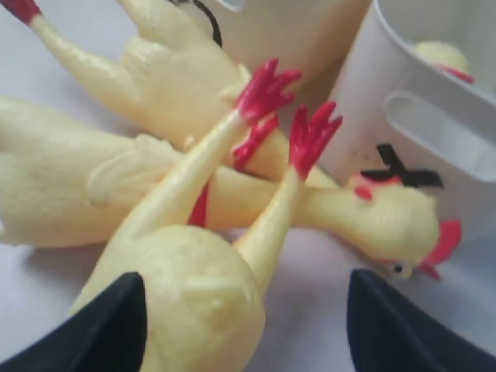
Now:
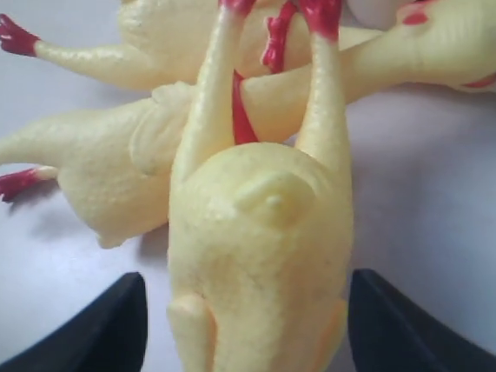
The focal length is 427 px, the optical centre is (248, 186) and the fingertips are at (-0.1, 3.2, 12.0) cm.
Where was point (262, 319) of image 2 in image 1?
out of view
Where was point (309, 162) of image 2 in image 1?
[250, 274]
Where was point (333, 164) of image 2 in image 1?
[260, 278]
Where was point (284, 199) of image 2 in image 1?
[226, 307]
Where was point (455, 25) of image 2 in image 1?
[388, 215]
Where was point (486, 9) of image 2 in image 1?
[413, 215]
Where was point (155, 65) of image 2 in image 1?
[141, 103]
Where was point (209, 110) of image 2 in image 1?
[186, 186]
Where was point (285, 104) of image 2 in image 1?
[240, 204]
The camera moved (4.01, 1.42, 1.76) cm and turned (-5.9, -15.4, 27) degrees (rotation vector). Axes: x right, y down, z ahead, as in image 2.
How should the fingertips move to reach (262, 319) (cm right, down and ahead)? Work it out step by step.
Match in image 1: out of view, so can't triangulate
Depth by eye ~ 16.1 cm
Right of the camera = (x - centre x) * depth / focal length = (262 - 248) * 16.1 / 427 = 0.5 cm
Down from the camera = (y - centre y) * depth / focal length = (319 - 186) * 16.1 / 427 = 5.0 cm
From the fingertips = (right, down, depth) - fingertips = (0.5, 5.0, 16.1) - (-0.1, 3.2, 12.0) = (0.6, 1.8, 4.1) cm
Would closing now pinch that exact spot? no
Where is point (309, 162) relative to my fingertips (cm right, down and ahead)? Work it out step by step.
Match in image 1: (250, 274)
Lens distortion: small
Corrected for the turn = (250, 274) rotated by (5.9, 15.4, -27) degrees = (394, 195)
Parallax in x = 394 - 309 = 85 px
Pixels from centre = 394 - 248 = 146 px
Depth = (focal length * move right - pixels from centre * move ahead) / parallax = (427 * 4.01 - 146 * 1.76) / 85 = (1712.27 - 256.96) / 85 = 1455.31 / 85 = 17.1 cm
Right of the camera = (x - centre x) * depth / focal length = (309 - 248) * 17.1 / 427 = 2.4 cm
Down from the camera = (y - centre y) * depth / focal length = (162 - 186) * 17.1 / 427 = -1.0 cm
From the fingertips = (right, down, depth) - fingertips = (2.4, -1.0, 17.1) - (-0.1, 3.2, 12.0) = (2.5, -4.2, 5.1) cm
Would closing now pinch that exact spot? no
